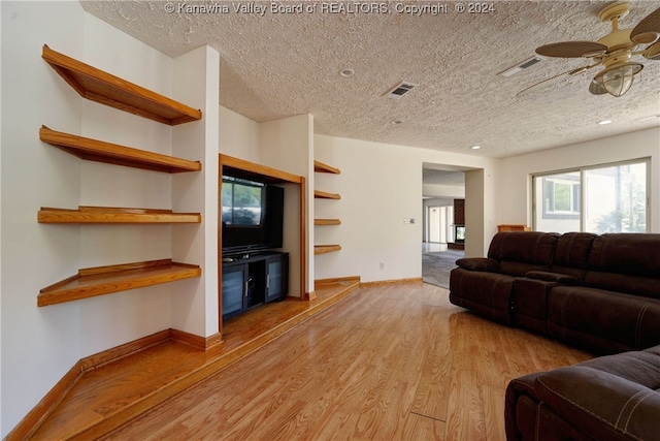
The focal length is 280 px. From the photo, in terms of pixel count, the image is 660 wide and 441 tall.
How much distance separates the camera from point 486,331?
2.85 meters

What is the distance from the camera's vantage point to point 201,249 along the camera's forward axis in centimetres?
218

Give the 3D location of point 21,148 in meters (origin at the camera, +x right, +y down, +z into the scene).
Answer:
(-1.46, -0.34, 1.33)

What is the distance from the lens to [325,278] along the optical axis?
4.52 meters

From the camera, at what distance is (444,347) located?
8.13 feet

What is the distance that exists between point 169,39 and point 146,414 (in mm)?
2534

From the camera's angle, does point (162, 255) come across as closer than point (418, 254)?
Yes

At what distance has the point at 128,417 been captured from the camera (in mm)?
1530

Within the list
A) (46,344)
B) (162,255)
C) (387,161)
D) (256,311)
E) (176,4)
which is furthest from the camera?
(387,161)

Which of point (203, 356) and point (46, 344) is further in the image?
point (203, 356)

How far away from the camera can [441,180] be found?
9.31 m

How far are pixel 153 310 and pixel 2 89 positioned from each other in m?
1.65

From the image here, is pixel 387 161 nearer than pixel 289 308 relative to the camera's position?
No

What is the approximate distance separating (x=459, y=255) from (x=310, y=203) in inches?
295

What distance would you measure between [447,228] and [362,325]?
39.4 ft

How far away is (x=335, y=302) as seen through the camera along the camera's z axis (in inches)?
150

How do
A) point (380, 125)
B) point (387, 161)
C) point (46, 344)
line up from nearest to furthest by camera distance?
1. point (46, 344)
2. point (380, 125)
3. point (387, 161)

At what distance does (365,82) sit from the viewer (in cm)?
277

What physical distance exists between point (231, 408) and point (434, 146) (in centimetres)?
499

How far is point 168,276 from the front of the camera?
194 cm

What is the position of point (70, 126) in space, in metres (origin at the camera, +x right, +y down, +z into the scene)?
(-1.62, -0.58, 1.75)

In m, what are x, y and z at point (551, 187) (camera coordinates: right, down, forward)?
(4.52, -0.67, 5.73)

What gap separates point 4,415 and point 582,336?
145 inches
